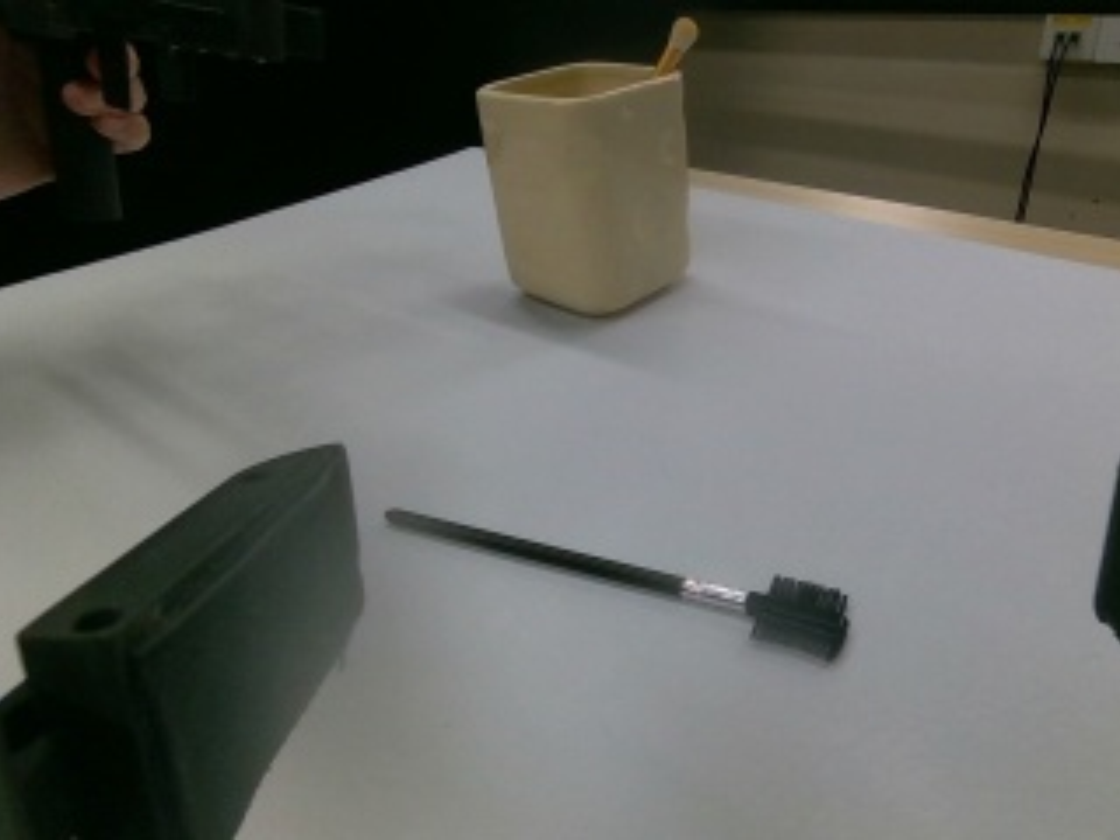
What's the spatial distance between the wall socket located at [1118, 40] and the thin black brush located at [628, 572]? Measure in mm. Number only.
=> 1364
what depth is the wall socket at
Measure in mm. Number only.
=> 1185
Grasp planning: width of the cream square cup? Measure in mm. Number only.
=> 96
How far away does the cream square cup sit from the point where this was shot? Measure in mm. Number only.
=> 350
